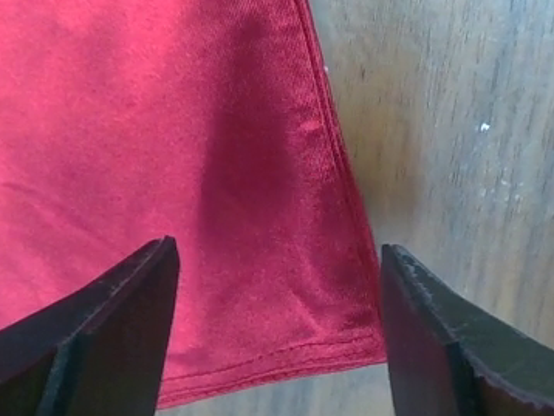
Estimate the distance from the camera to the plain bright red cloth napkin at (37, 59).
approximately 6.9 inches
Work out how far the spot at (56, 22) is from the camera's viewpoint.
approximately 6.8 inches
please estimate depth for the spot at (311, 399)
approximately 8.0 inches
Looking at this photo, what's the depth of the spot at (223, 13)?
approximately 6.4 inches
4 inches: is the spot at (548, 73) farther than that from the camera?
yes
